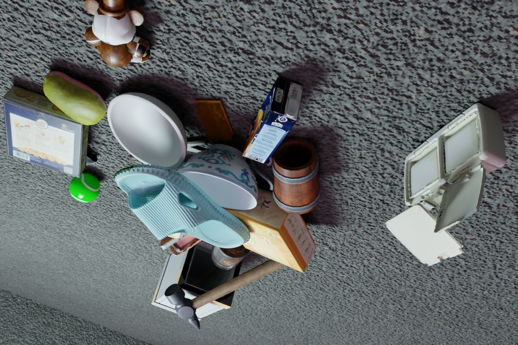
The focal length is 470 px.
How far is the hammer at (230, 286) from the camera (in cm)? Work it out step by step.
Edge pixels: (189, 323), (274, 260)
Real size across the view ≈ 24.1 cm
Size in the image = √((274 - 189)² + (323 - 260)²) = 106 px
Depth = focal length · real size / size in the image = 470 · 24.1 / 106 = 106.9 cm
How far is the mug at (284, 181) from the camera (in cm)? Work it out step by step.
Edge pixels: (277, 147), (315, 206)
Real size across the view ≈ 11.5 cm
Size in the image = √((315 - 277)² + (206 - 147)²) = 70 px
Depth = focal length · real size / size in the image = 470 · 11.5 / 70 = 77.2 cm
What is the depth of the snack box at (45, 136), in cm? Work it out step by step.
Edge pixels: (4, 118), (87, 145)
Real size across the view ≈ 16.0 cm
Size in the image = √((87 - 4)² + (145 - 118)²) = 87 px
Depth = focal length · real size / size in the image = 470 · 16.0 / 87 = 86.4 cm
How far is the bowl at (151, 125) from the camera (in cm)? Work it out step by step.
Edge pixels: (112, 99), (184, 160)
Real size across the view ≈ 15.4 cm
Size in the image = √((184 - 112)² + (160 - 99)²) = 94 px
Depth = focal length · real size / size in the image = 470 · 15.4 / 94 = 77.0 cm
